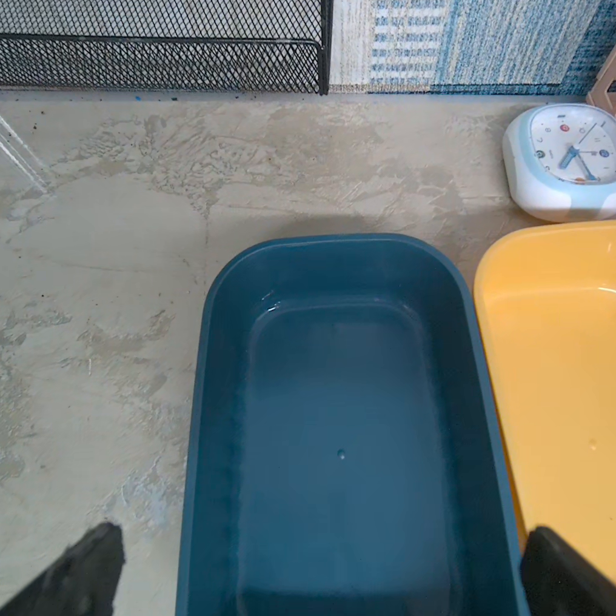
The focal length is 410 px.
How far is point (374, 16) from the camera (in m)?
0.366
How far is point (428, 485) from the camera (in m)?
0.260
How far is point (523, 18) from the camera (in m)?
0.360
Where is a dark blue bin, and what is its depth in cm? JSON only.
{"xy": [348, 573], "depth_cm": 24.3}
